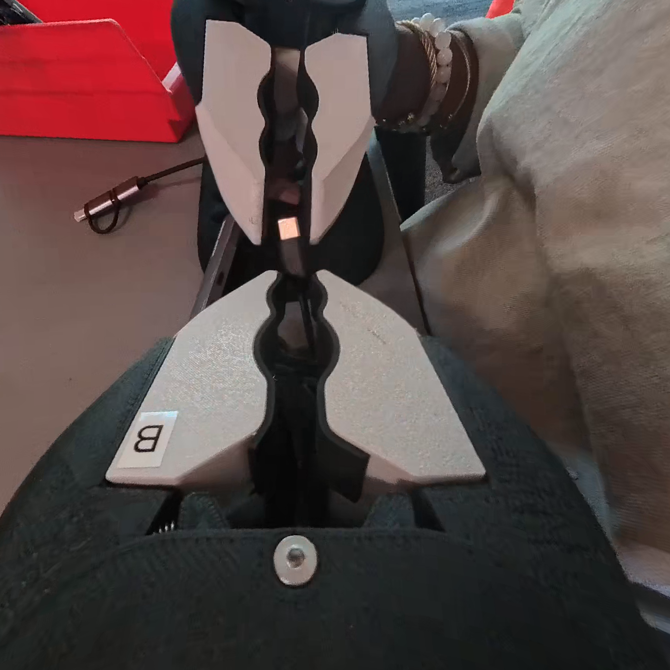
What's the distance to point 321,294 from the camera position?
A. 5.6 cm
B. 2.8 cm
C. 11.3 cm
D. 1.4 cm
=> C
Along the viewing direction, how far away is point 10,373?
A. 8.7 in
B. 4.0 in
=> A
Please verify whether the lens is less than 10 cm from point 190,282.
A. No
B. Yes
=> A
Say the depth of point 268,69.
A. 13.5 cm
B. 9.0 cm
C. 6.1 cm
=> A
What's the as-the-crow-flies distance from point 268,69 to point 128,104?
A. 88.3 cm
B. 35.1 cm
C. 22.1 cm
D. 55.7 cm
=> C
